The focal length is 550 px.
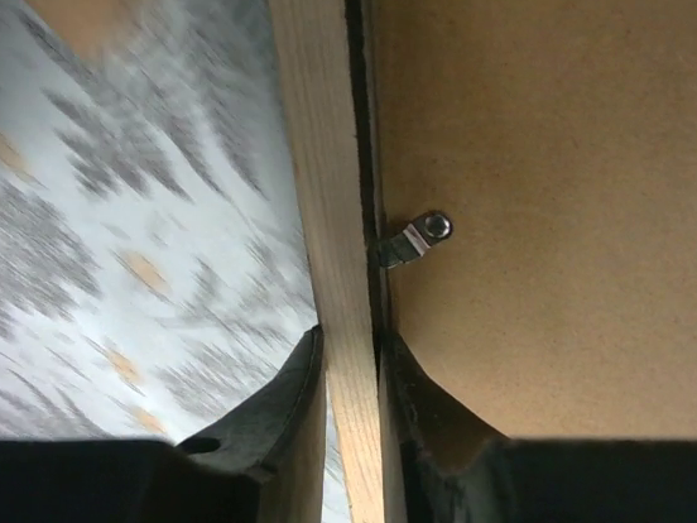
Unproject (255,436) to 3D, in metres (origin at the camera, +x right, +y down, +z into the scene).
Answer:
(-0.013, 0.025, 0.078)

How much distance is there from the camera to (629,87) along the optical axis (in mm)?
99

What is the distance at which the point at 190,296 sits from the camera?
0.607 feet

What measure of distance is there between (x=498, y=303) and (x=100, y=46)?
0.12m

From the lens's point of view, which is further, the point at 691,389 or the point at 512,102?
the point at 691,389

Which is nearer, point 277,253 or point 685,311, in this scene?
point 685,311

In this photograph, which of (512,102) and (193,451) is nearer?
(193,451)

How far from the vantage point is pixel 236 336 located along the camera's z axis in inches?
7.44

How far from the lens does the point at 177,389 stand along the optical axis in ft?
0.73

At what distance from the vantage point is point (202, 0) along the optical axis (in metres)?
0.12

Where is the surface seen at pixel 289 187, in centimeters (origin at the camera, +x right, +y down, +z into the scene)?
(-1.5, -1.9, 14.5)

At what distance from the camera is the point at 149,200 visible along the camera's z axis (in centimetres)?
16.6

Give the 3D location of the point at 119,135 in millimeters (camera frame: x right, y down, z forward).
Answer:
(-65, -35, 156)

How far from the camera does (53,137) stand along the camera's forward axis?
0.542 feet

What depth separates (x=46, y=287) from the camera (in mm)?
212

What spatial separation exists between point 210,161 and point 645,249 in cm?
10.9

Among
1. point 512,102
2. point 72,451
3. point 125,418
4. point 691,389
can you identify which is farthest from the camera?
point 125,418

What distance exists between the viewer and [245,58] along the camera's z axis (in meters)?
0.13

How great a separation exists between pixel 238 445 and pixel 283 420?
0.044 feet

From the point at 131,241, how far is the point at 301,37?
0.342ft

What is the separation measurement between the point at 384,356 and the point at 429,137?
0.05 metres

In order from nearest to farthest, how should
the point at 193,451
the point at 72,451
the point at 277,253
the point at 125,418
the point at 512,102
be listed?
1. the point at 72,451
2. the point at 193,451
3. the point at 512,102
4. the point at 277,253
5. the point at 125,418
